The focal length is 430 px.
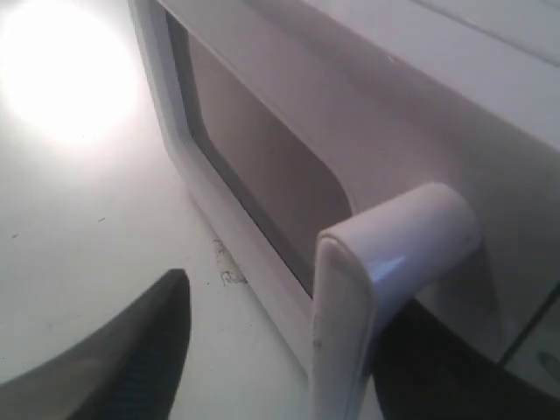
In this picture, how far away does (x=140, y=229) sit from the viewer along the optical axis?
0.38 m

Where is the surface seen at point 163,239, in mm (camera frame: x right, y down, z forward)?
(-99, 42, 372)

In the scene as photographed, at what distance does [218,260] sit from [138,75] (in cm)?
31.6

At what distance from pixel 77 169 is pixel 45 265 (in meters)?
0.12

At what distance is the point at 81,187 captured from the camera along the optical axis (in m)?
0.42

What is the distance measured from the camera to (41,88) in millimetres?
544

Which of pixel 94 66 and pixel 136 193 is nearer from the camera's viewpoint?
pixel 136 193

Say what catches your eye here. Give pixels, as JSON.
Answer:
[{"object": "handle", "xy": [350, 298]}]

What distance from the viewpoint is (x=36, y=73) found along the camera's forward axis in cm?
57.0

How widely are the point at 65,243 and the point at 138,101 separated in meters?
0.21

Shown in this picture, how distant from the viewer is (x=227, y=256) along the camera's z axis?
1.154 feet

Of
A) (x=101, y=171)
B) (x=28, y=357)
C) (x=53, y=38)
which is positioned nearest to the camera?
(x=28, y=357)

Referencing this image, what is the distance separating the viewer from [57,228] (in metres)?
0.39

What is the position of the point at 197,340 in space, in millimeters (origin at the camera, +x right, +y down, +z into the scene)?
(-57, 105, 305)

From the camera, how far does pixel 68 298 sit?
336 millimetres

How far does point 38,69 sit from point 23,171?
0.689 feet

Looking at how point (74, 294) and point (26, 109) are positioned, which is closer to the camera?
point (74, 294)

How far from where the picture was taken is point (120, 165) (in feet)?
1.44
